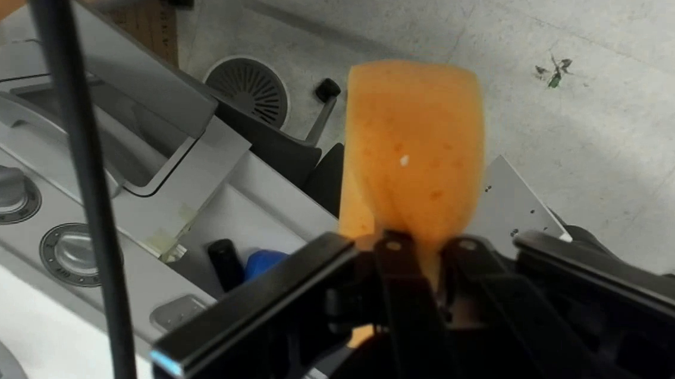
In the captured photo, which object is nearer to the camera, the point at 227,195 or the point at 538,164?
the point at 227,195

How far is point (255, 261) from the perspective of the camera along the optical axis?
550 millimetres

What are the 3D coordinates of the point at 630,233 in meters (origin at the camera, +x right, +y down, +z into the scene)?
(0.778, 0.116, 1.172)

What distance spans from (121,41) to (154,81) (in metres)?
0.051

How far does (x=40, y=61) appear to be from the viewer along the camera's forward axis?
17.72 inches

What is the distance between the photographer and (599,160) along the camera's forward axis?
109.8 cm

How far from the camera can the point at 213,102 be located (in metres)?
0.461

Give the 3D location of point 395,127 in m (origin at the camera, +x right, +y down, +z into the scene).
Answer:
(0.019, -0.020, 0.140)

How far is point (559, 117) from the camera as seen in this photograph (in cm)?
106.6

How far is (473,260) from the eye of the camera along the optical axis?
0.401 ft

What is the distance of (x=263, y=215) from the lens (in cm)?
54.6

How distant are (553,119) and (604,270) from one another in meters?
1.080

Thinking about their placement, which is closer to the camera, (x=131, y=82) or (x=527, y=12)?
(x=131, y=82)

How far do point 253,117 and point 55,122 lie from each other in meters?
0.334

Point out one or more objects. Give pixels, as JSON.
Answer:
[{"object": "cardboard box", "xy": [138, 32]}]

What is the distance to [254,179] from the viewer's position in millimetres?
646

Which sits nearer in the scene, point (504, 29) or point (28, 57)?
point (28, 57)

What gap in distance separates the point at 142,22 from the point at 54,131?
667 mm
